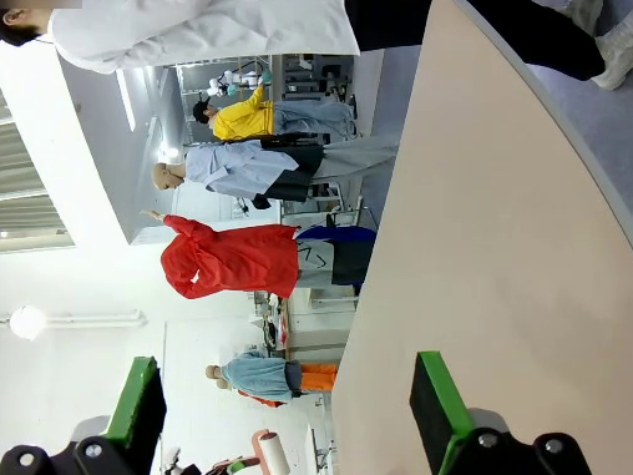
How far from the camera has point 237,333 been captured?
17.630 feet

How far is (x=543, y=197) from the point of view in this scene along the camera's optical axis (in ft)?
0.873

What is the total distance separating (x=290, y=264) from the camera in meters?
2.688

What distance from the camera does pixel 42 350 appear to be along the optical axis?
4.257 meters

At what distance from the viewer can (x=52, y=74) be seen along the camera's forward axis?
2673 mm

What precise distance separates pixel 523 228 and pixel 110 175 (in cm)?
399.8

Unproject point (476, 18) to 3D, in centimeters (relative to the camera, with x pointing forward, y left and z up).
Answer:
(33.1, -13.5, 18.3)

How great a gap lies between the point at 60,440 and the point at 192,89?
4187 millimetres

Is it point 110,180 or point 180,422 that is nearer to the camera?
point 110,180

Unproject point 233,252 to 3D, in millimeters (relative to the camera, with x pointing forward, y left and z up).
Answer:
(2632, 488, -87)

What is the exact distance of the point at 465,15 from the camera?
337mm

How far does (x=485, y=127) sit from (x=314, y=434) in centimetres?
494.1

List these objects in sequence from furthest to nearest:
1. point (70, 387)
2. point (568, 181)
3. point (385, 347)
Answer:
point (70, 387) → point (385, 347) → point (568, 181)

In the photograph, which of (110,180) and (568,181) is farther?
(110,180)

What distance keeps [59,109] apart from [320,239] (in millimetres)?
2189

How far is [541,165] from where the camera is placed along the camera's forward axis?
0.266 metres

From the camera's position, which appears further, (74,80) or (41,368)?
(41,368)

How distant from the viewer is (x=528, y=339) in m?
0.289

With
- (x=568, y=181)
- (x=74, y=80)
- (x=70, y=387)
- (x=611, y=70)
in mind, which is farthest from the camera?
(x=70, y=387)

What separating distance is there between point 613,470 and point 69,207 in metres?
4.353

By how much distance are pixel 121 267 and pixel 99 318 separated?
698 mm

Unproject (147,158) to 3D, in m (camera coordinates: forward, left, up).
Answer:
(4.577, 1.806, 0.853)

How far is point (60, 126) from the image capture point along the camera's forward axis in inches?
119.10
